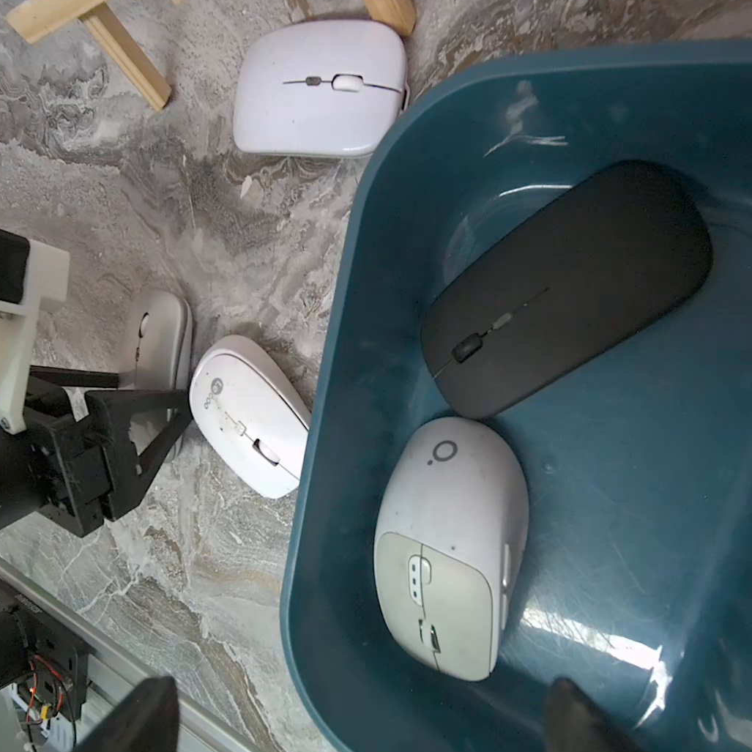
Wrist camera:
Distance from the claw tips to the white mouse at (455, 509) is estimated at 12 cm.
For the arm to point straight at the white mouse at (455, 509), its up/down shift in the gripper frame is 3 cm down.
